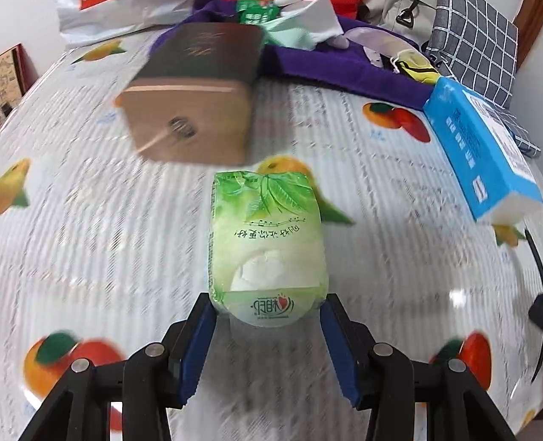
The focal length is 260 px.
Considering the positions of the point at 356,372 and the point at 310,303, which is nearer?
the point at 356,372

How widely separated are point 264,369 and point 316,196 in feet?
0.369

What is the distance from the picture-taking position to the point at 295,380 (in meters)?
0.115

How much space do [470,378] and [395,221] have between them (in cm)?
13.3

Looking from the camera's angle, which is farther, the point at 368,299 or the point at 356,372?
the point at 368,299

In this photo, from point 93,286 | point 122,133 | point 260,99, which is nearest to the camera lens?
point 93,286

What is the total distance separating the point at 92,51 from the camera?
255 mm

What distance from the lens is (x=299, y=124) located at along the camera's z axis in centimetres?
20.8

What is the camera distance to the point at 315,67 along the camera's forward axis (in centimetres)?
22.0

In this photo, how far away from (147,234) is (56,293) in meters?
0.073

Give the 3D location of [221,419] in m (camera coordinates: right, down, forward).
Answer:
(-0.025, 0.098, 0.100)

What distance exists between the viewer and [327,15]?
245mm

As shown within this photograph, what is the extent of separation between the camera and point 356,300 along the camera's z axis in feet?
0.460

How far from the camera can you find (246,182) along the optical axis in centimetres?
12.4

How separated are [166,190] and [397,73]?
25.4 centimetres

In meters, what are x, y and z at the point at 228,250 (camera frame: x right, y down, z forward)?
(-0.017, 0.012, 0.105)

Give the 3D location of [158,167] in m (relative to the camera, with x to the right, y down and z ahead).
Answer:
(-0.078, -0.037, 0.168)

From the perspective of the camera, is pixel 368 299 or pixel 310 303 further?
pixel 368 299

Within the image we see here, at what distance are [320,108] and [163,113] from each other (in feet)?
0.476

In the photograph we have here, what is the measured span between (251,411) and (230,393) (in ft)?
0.047

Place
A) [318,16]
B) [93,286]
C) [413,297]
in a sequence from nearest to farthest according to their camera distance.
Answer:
[93,286]
[413,297]
[318,16]

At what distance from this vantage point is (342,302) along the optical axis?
13.9 centimetres

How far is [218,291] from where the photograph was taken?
0.324ft
